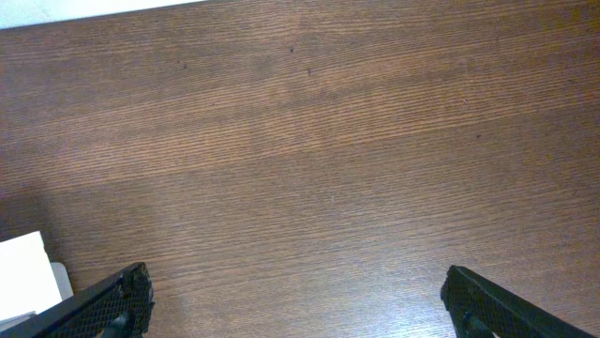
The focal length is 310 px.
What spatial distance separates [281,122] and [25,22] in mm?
246

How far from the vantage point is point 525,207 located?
26.9 cm

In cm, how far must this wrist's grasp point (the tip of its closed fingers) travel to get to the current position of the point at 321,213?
17.3

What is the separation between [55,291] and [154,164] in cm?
12.6

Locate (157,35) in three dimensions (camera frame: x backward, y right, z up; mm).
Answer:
(-272, -126, 119)

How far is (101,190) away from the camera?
26.4 cm

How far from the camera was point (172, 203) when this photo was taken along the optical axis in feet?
0.868

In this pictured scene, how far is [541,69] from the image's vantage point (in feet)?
0.905

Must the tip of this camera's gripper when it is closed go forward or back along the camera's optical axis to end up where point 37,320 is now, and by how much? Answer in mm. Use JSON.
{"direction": "back", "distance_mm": 35}

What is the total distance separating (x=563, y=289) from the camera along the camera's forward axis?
10.46 inches

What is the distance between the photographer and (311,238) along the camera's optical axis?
0.869 ft

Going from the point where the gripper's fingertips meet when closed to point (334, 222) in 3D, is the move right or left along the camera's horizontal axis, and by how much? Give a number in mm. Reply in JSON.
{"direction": "right", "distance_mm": 32}

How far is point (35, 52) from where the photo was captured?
0.270 m

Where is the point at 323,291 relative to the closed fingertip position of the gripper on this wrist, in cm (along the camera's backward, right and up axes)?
(-16.8, 2.3, -7.2)

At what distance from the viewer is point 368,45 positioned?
0.901 ft

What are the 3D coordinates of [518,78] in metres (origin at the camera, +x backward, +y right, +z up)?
(-0.275, 0.202, 0.082)

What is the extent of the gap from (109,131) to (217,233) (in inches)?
5.16

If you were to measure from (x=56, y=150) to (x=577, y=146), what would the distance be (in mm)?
465

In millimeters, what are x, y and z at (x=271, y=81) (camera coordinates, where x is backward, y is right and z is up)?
(-272, -23, 77)

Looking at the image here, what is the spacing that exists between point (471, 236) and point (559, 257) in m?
0.081

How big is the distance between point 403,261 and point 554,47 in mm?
240

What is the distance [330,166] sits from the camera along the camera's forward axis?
0.880 ft
